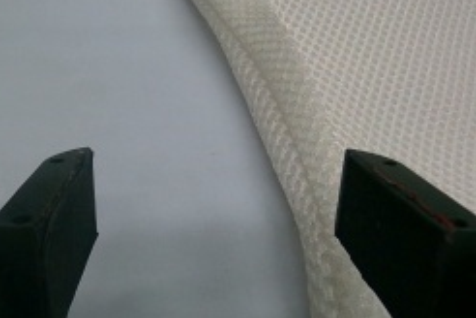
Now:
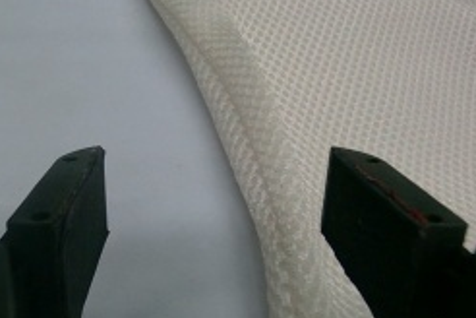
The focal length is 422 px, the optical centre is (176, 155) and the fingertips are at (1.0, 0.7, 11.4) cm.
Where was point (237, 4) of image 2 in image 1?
out of view
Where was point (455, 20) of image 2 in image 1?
out of view
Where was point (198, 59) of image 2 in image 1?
[233, 44]
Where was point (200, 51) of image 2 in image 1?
[235, 36]
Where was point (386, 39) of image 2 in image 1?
[433, 23]
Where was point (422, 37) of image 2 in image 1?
[474, 20]
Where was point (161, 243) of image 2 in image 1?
[194, 232]
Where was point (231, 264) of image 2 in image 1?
[269, 255]
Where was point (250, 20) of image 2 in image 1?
[288, 4]
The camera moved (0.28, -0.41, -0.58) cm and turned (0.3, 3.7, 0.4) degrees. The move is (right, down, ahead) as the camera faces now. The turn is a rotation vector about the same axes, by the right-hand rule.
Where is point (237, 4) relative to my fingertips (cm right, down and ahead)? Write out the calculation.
In image 1: out of view, so can't triangulate
Depth: about 21.5 cm
Right of the camera = (x - centre x) * depth / focal length = (237 - 176) * 21.5 / 422 = 3.1 cm
Down from the camera = (y - centre y) * depth / focal length = (4 - 155) * 21.5 / 422 = -7.7 cm
From the fingertips = (right, down, depth) - fingertips = (3.1, -7.7, 21.5) - (1.0, 0.7, 11.4) = (2.1, -8.4, 10.1) cm
Between the fingers? no
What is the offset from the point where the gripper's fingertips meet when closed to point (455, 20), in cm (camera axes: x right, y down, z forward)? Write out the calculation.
In image 1: out of view, so can't triangulate
Depth: about 23.5 cm
Right of the camera: about 15.8 cm
Down from the camera: about -7.6 cm
From the fingertips = (right, down, depth) - fingertips = (15.8, -7.6, 23.5) - (1.0, 0.7, 11.4) = (14.8, -8.3, 12.1) cm
Between the fingers? no
